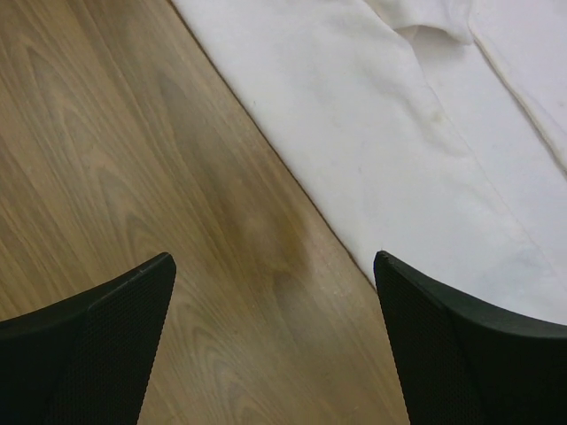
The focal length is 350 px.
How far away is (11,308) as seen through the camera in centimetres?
22.7

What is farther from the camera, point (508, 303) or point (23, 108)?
point (508, 303)

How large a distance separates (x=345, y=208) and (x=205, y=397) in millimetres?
165

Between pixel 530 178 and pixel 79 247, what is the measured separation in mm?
330

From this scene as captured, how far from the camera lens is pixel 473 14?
0.829 feet

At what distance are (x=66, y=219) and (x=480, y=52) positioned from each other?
0.318m

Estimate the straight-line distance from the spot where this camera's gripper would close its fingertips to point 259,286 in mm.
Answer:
100

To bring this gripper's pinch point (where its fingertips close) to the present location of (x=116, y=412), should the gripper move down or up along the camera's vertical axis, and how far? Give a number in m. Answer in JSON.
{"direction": "down", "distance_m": 0.038}

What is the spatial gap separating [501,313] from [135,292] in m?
0.105

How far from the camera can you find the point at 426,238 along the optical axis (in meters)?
0.253

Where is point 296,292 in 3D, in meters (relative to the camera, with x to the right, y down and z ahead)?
(0.007, 0.055, 0.246)

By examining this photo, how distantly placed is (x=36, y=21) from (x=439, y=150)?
11.31 inches

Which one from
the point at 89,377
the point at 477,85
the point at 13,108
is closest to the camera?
the point at 89,377

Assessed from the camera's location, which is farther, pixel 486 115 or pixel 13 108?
pixel 486 115

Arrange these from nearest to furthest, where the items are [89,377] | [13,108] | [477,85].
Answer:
[89,377] < [13,108] < [477,85]

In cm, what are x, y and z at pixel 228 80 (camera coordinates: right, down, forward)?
(-3.9, -9.2, 23.6)

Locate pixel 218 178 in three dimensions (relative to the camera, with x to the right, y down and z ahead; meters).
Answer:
(-0.046, -0.025, 0.239)

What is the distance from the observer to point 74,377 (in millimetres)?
81

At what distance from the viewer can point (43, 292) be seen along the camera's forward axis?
0.752ft

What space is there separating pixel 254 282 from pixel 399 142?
143 millimetres

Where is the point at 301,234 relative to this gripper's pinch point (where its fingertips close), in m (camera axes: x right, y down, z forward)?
(0.017, -0.006, 0.097)

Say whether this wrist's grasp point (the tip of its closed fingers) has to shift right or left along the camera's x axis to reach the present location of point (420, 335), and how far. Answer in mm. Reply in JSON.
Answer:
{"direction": "right", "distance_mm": 45}

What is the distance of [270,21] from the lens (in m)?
0.238

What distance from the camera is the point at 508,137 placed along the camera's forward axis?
259 millimetres

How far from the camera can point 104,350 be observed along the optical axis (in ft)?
0.307

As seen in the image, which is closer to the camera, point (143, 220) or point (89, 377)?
point (89, 377)

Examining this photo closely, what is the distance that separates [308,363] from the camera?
24.8cm
